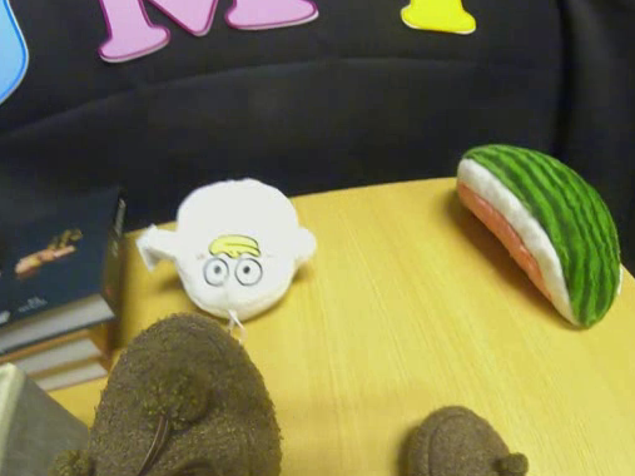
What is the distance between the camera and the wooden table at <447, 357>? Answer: 38.3 cm
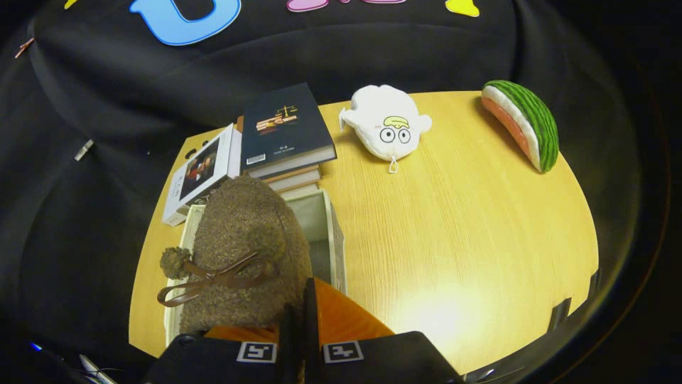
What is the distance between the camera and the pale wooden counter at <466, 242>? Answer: 36.2 cm
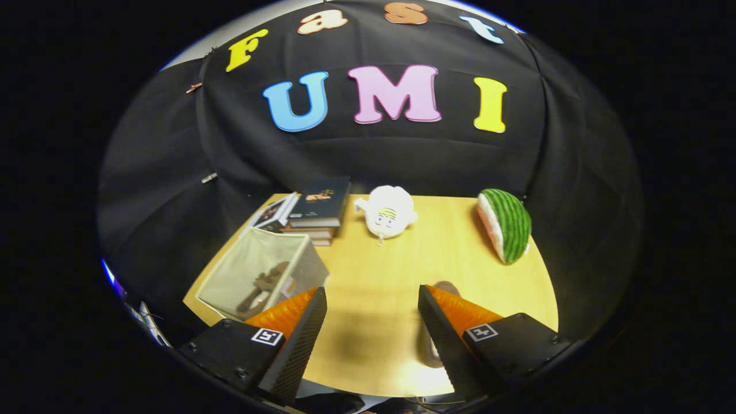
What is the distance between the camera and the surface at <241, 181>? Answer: 93.2 cm
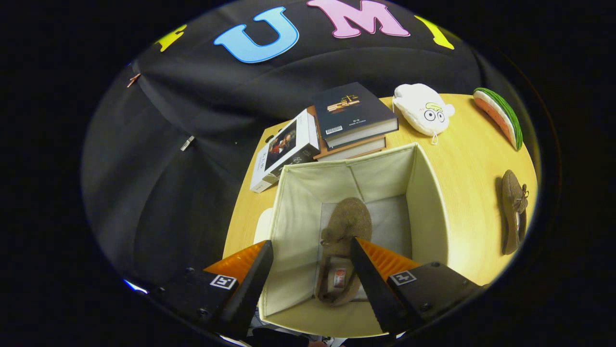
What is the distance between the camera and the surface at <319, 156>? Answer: 35.4 cm
